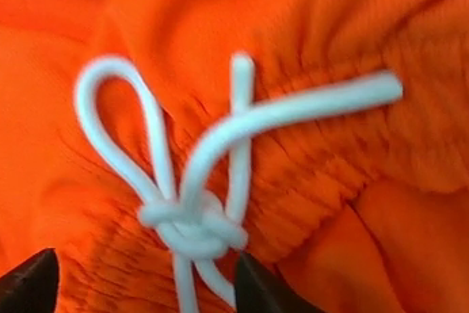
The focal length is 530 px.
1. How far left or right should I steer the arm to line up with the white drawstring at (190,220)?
0.012 m right.
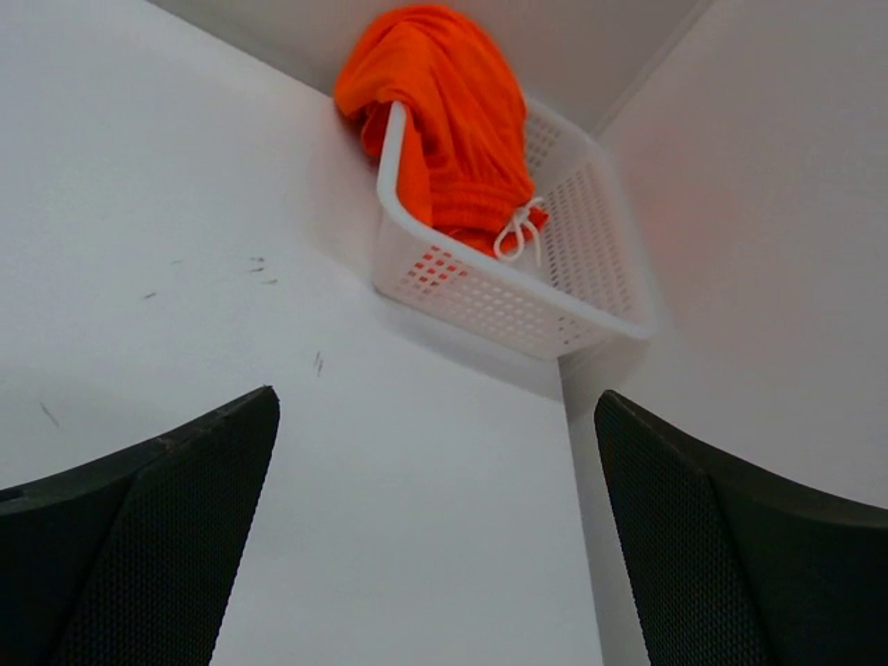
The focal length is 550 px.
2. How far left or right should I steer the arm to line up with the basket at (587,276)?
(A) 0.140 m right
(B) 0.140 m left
(A) 0.140 m right
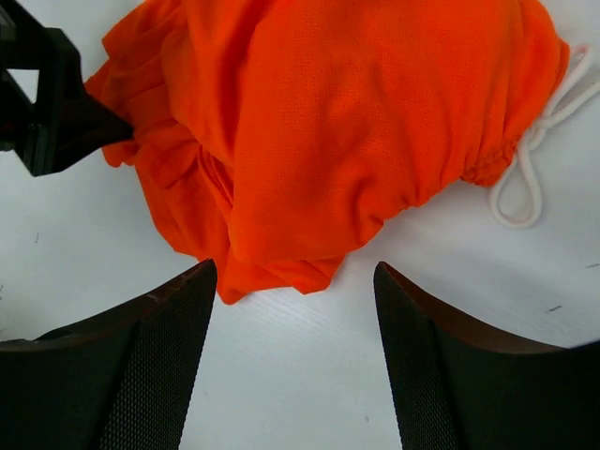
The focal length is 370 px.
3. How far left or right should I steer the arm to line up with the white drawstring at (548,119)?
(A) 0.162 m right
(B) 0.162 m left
(A) 0.162 m right
